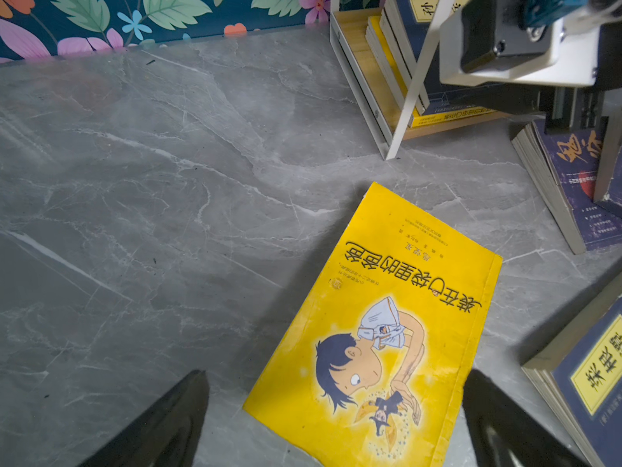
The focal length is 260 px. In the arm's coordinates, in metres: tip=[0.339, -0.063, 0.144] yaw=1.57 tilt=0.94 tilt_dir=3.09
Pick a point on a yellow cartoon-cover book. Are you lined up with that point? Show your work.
Yellow cartoon-cover book: pixel (358, 390)
Where the gripper would land if lowered vertically: (325, 384)
Offset right in the image ≈ 0.025 m
Offset up in the image ≈ -0.004 m
Image right, in the arm's axes = (cos(yaw), sin(yaw)) = (cos(1.57), sin(1.57)) = (0.001, 1.000)
Image up, in the arm's axes = (-sin(yaw), cos(yaw)) = (-1.000, 0.001)
Move = offset right × image right + offset up × image up = 0.025 × (0.001, 1.000) + (-0.004) × (-1.000, 0.001) = (0.004, 0.025) m
Goal = tip + move = (0.339, -0.063) + (0.004, 0.025) = (0.343, -0.038) m
Length of the move = √(0.004² + 0.025²) = 0.025 m
Lined up (within 0.02 m)? 0.025 ≥ 0.02, so no
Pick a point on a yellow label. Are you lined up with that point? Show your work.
Yellow label: pixel (615, 352)
Where the gripper would land if lowered vertically: (325, 384)
Offset right in the image ≈ 0.248 m
Offset up in the image ≈ 0.019 m
Image right, in the arm's axes = (cos(yaw), sin(yaw)) = (cos(1.57), sin(1.57)) = (0.001, 1.000)
Image up, in the arm's axes = (-sin(yaw), cos(yaw)) = (-1.000, 0.001)
Move = offset right × image right + offset up × image up = 0.248 × (0.001, 1.000) + 0.019 × (-1.000, 0.001) = (-0.019, 0.248) m
Goal = tip + move = (0.339, -0.063) + (-0.019, 0.248) = (0.320, 0.185) m
Length of the move = √((-0.019)² + 0.248²) = 0.249 m
Lined up (within 0.02 m)? 0.249 ≥ 0.02, so no
